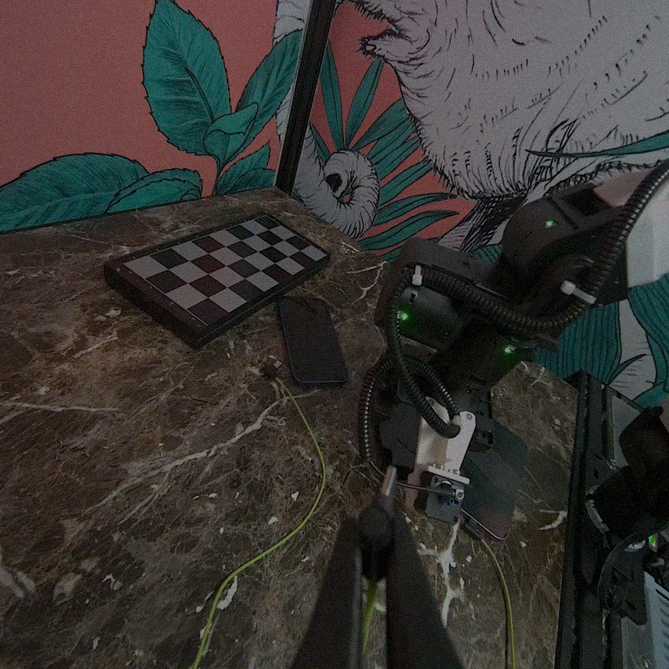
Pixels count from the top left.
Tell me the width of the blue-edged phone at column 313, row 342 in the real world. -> 2.9 inches wide.
